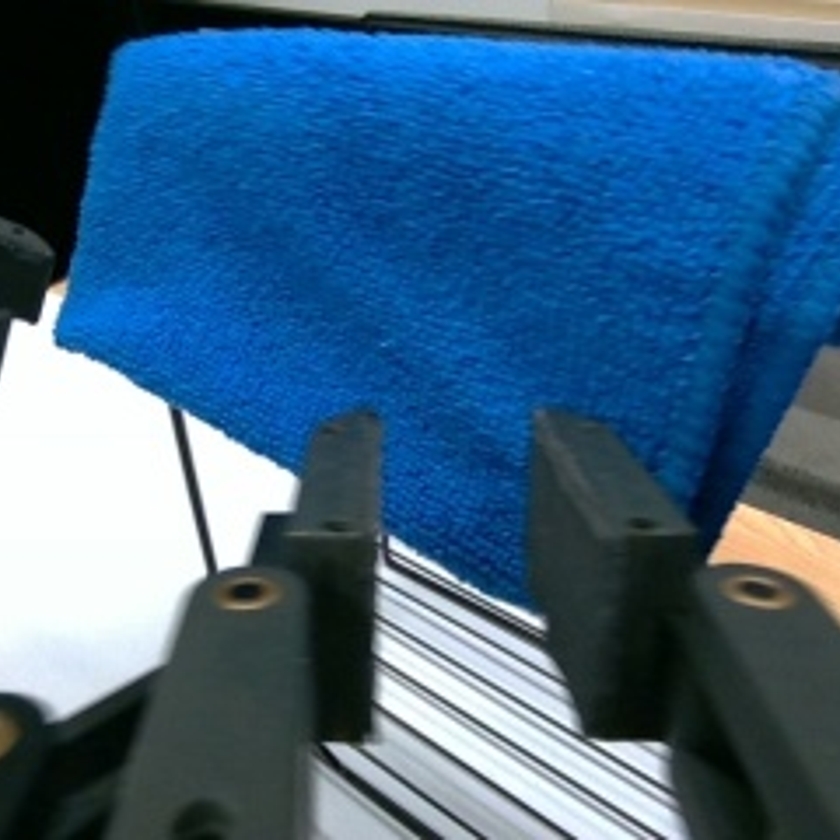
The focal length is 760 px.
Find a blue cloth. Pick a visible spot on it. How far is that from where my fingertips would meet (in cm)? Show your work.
Where the fingertips would meet: pixel (447, 463), depth ≈ 11.2 cm
Blue cloth: pixel (442, 232), depth ≈ 13.6 cm
Ahead = object depth - fingertip depth = 13.6 - 11.2 = 2.4 cm
Right of the fingertips ≈ 0.1 cm
Down from the fingertips ≈ -4.0 cm
Total distance = √(ahead² + right² + down²) = √(2.4² + 0.1² + (-4.0)²) = 4.7 cm
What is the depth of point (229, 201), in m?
0.161
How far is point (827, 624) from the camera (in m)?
0.064
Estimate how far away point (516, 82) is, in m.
0.130
